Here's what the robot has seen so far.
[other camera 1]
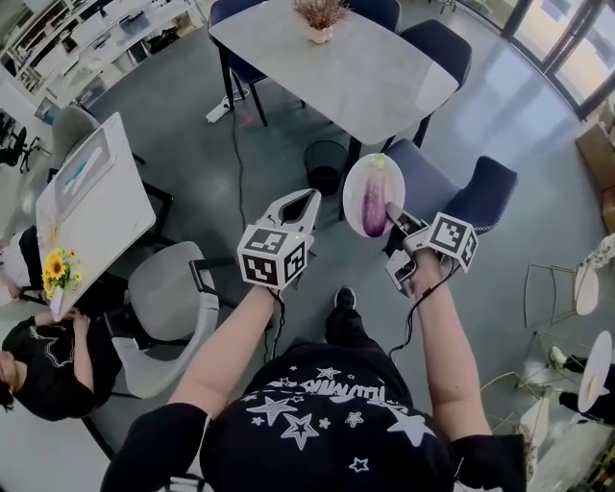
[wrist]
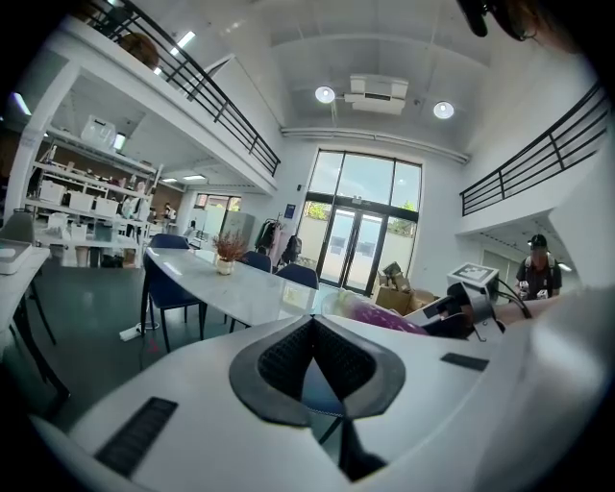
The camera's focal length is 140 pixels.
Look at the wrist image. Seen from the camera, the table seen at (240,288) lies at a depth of 2.2 feet.
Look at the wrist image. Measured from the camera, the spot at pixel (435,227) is 11.1 feet away.
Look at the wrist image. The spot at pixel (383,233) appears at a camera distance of 13.1 feet.
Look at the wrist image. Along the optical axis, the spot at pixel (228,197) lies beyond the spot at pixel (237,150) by 8.4 feet.
